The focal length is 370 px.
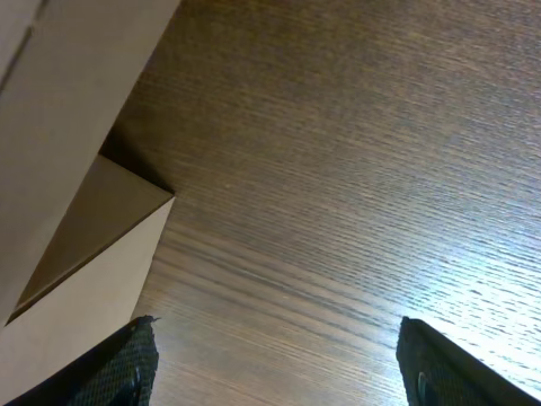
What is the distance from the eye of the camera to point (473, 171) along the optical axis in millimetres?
140

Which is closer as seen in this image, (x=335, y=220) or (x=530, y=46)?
(x=530, y=46)

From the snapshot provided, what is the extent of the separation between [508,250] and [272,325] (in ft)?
0.393

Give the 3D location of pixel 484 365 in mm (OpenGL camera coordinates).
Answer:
(40, -30, -67)

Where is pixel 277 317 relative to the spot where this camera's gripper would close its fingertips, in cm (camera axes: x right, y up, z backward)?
(0.2, -2.7, -10.1)

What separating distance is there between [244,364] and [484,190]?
0.531 ft

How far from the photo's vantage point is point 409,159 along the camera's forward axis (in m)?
0.145

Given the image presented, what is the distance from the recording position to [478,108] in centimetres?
13.1

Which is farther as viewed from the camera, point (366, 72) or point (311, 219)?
point (311, 219)

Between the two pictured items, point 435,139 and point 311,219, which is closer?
point 435,139

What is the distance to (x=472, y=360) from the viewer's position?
6.8 cm

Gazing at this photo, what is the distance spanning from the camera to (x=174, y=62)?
0.156 meters

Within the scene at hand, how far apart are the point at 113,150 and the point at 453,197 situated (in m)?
0.158

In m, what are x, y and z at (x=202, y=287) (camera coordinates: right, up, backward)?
(-0.037, -0.046, -0.202)

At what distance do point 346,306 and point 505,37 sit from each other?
130mm

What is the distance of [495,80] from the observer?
0.126 m

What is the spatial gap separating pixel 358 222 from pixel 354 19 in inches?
3.22

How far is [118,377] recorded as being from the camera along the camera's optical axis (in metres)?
0.074

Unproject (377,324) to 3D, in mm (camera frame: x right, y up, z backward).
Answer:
(53, -60, -181)

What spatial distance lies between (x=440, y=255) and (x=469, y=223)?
0.019 metres

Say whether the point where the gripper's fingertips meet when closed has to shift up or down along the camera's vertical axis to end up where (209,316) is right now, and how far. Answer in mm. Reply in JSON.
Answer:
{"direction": "down", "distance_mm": 30}

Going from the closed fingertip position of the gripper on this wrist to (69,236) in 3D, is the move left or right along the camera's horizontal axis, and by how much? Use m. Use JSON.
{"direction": "left", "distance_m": 0.071}

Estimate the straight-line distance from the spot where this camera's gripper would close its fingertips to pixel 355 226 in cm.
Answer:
8.1

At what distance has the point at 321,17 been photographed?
0.133 meters

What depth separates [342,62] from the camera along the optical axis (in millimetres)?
138
